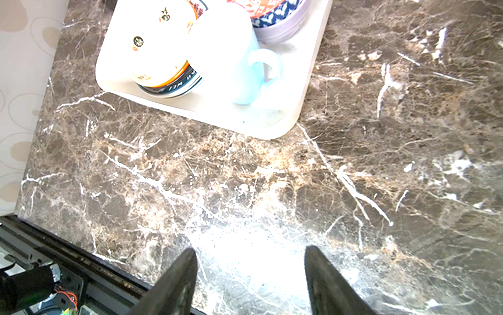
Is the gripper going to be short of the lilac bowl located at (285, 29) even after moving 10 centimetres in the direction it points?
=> Yes
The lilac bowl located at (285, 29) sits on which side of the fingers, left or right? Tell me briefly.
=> My answer: right.
